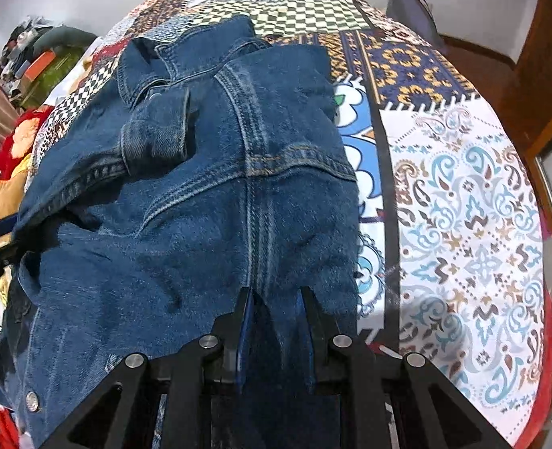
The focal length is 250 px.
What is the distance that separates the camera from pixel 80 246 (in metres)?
0.13

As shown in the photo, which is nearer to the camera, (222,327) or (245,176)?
(222,327)

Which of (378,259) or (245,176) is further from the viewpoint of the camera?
(378,259)

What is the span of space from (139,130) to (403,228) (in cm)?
17.6

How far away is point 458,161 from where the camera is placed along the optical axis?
0.13 metres

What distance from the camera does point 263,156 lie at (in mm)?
114

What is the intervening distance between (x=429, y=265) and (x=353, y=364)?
0.295 feet

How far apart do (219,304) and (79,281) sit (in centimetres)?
9.8

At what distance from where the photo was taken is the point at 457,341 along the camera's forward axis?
94 millimetres

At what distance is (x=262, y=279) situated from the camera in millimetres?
112

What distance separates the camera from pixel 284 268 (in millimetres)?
114

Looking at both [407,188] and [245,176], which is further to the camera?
[407,188]

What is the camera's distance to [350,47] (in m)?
0.21

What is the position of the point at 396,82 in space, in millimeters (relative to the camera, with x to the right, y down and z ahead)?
(110, -130, 178)

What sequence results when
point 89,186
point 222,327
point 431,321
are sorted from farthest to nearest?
point 89,186
point 431,321
point 222,327

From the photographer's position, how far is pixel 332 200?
12.3cm

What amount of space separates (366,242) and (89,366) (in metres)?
0.19

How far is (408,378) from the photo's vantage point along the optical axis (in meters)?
0.05

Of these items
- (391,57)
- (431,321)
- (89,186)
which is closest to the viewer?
(431,321)

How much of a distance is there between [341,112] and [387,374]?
0.591 feet

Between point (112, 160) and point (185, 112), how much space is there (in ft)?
0.19

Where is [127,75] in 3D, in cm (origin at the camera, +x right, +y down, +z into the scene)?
(-17.5, -17.8, 21.2)

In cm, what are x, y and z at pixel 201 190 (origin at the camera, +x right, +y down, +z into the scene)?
(-3.6, -1.6, 11.4)
